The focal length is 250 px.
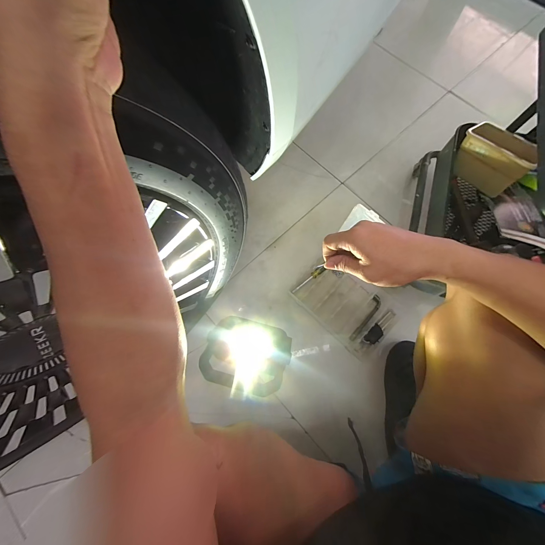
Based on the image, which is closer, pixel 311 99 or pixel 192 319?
pixel 192 319

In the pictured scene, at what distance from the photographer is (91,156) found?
13.1 centimetres

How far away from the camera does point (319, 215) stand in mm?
799

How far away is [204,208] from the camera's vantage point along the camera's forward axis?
33.0cm

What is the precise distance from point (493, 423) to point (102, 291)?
459 mm

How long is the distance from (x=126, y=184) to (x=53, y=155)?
4.0 cm

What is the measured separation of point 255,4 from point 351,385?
104.4 cm

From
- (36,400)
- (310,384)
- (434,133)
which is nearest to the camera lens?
(36,400)

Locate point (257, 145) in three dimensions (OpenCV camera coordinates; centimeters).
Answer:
(-2.6, -22.4, 43.9)

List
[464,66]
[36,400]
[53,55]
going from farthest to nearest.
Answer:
[464,66] → [36,400] → [53,55]

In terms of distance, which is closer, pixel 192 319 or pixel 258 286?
pixel 192 319

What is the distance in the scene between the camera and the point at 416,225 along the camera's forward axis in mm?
663

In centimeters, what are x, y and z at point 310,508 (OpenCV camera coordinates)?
(4.4, 27.2, 28.7)

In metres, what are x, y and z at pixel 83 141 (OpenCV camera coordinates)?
(-0.095, -0.066, 0.126)

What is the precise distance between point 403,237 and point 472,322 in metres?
0.147

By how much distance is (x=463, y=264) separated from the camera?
26.0 centimetres

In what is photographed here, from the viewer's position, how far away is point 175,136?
227mm

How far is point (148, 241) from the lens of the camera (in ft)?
0.606

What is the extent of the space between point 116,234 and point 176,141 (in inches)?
4.79

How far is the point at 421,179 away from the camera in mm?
721

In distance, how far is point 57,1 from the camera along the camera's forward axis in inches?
3.86

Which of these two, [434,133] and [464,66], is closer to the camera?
[434,133]

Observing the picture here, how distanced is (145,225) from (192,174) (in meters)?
0.115
